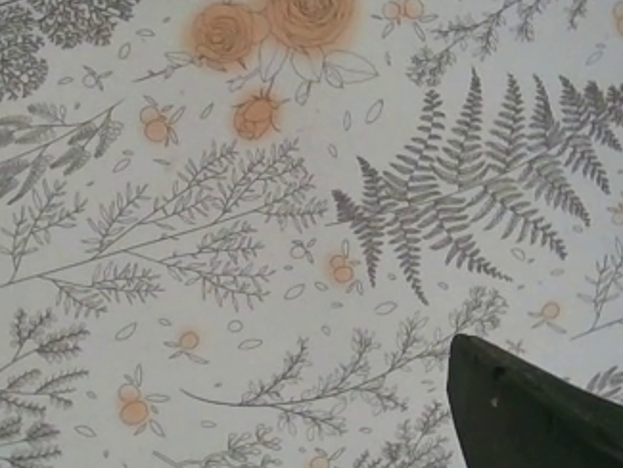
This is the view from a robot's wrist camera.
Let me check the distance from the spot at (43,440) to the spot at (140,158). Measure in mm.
139 mm
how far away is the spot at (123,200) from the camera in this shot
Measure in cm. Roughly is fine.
33 cm
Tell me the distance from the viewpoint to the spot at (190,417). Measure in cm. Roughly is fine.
35 cm
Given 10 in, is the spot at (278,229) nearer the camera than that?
Nope
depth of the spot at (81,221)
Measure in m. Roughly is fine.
0.33 m
